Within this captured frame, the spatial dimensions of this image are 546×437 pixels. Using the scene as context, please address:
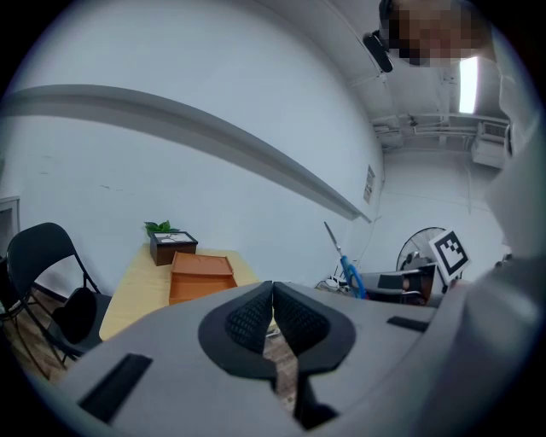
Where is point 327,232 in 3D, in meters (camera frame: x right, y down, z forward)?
(0.660, 0.178, 1.528)

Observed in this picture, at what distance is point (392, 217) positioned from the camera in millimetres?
1935

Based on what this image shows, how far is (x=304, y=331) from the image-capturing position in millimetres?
65

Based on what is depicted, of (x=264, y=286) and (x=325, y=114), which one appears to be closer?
(x=264, y=286)

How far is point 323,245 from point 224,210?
126.7 cm

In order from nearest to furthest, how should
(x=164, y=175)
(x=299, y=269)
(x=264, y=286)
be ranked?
(x=264, y=286) → (x=164, y=175) → (x=299, y=269)

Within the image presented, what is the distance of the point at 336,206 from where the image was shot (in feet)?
5.028

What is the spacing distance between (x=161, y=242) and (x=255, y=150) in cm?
79.1

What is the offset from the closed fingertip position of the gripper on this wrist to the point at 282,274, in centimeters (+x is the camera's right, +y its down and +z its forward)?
(8.2, 52.7, 115.3)

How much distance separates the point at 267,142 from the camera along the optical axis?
2.385 feet

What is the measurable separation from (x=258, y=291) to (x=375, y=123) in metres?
2.866

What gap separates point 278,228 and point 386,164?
2.900 meters

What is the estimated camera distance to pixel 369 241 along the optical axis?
2.158 m

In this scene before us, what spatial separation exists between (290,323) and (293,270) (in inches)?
54.03

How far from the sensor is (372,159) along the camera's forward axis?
5.703 ft

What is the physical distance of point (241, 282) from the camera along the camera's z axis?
584 mm

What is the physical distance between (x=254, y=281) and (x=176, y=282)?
36.8cm

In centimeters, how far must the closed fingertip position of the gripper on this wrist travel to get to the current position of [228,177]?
81.1

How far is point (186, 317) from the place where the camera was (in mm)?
48

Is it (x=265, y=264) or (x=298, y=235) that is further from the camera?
(x=298, y=235)

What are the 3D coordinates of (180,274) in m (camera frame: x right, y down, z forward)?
(-0.351, 0.211, 0.399)

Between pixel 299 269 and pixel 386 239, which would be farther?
pixel 386 239

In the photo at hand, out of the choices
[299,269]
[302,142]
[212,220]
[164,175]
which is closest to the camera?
[164,175]

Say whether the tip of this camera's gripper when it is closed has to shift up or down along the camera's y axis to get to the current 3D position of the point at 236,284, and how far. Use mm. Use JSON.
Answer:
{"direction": "down", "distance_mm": 216}

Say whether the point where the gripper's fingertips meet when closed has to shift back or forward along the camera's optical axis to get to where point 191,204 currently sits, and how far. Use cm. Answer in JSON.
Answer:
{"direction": "forward", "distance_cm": 59.6}

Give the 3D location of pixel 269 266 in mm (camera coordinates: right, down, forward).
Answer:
(-45, 446, 1140)

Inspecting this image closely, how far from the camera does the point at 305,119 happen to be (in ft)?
2.808
